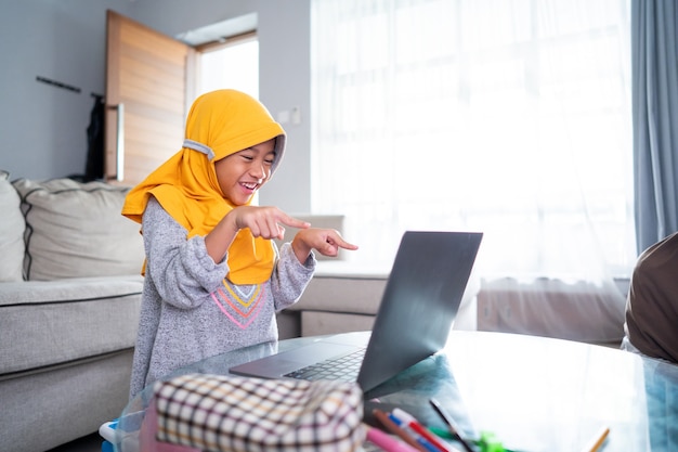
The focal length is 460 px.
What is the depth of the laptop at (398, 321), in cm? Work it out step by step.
Edges: (231, 371), (482, 234)
Real size ≈ 34.7 cm
Apparent size = √((482 − 231)² + (371 − 234)²) = 286 px
Distance = focal length × real size / apparent size = 460 × 34.7 / 286 = 55.8 cm
